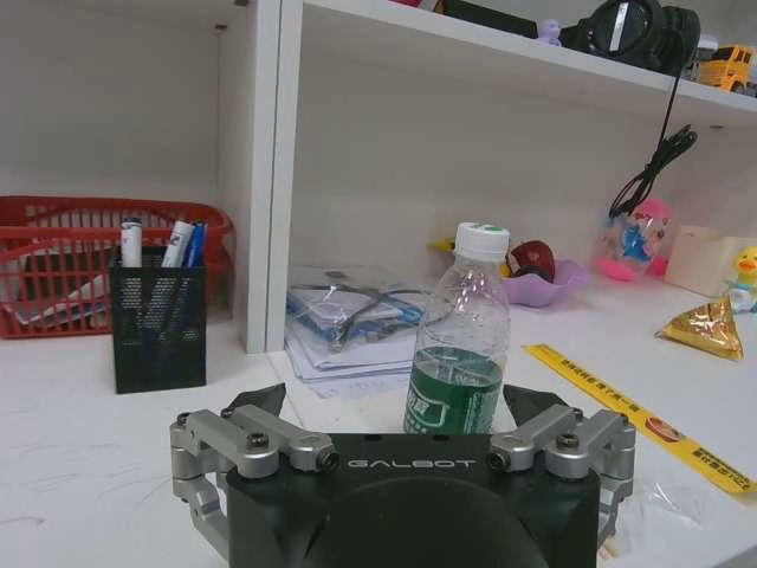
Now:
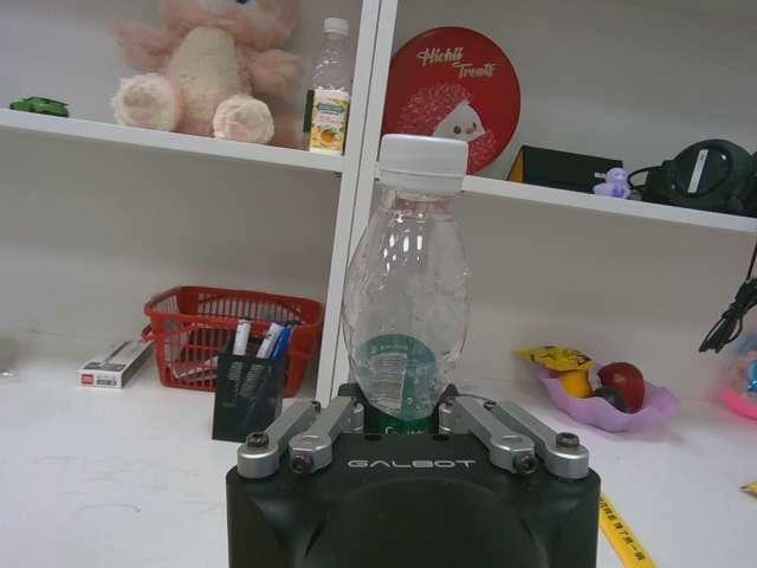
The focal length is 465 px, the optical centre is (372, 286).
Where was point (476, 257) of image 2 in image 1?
[387, 139]
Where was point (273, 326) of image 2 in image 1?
[179, 226]
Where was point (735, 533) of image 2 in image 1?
[671, 370]
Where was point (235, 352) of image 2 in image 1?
[128, 264]
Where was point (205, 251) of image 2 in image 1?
[23, 143]
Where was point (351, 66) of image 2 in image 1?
out of view
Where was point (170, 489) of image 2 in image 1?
[83, 475]
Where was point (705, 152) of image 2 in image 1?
[625, 5]
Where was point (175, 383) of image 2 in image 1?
[24, 334]
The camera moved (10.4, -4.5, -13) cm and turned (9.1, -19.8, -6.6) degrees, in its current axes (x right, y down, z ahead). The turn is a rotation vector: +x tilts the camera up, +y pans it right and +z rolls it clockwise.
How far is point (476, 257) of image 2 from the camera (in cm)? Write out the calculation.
In image 1: (387, 139)
Lens distortion: small
Without the rotation = (387, 139) rotated by (-9.1, 19.8, 6.6) degrees = (567, 222)
Shift in x = 567 - 476 = 91 px
Pixels from centre = 567 - 372 = 195 px
Depth = (focal length * move right - pixels from centre * move ahead) / shift = (465 * 10.4 - 195 * (-13)) / 91 = (4836 - (-2535)) / 91 = 7371 / 91 = 81.0 cm
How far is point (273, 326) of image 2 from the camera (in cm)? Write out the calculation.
In image 1: (179, 226)
Lens distortion: small
Without the rotation = (179, 226) rotated by (-9.1, 19.8, 6.6) degrees = (354, 291)
Shift in x = 354 - 273 = 81 px
Pixels from centre = 354 - 372 = -18 px
Depth = (focal length * move right - pixels from centre * move ahead) / shift = (465 * 10.4 - (-18) * (-13)) / 81 = (4836 - 234) / 81 = 4602 / 81 = 56.8 cm
